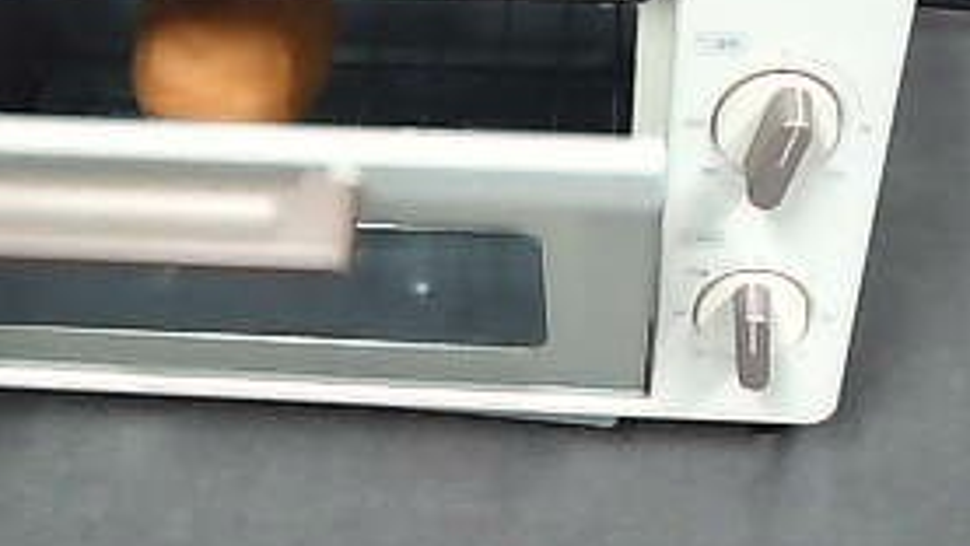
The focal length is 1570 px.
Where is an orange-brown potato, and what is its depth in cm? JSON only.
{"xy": [215, 54], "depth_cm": 48.1}
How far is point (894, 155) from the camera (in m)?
0.69
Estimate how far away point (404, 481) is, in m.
0.56
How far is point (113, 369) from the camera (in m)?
0.56
